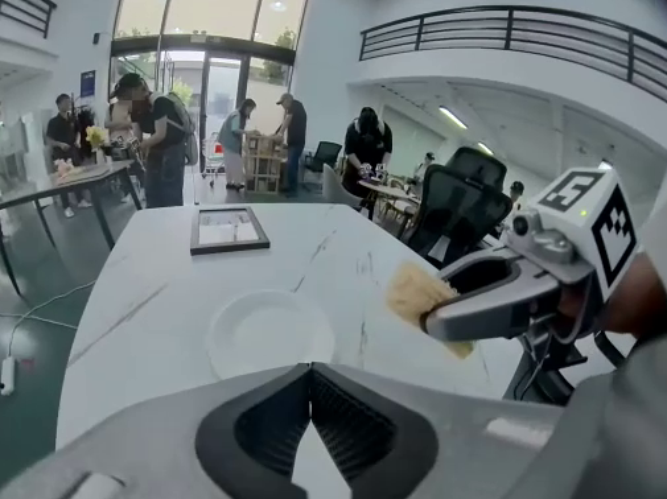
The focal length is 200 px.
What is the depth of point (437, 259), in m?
1.147
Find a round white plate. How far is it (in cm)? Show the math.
Location: (266, 329)
Edges: (206, 340), (326, 320)
Apparent size = √((326 − 206)² + (340 − 320)²) = 122 px
Real size ≈ 15.8 cm
Distance = focal length × real size ÷ apparent size = 200 × 15.8 ÷ 122 = 25.9 cm
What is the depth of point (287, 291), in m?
0.313
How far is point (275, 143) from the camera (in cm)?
279.6
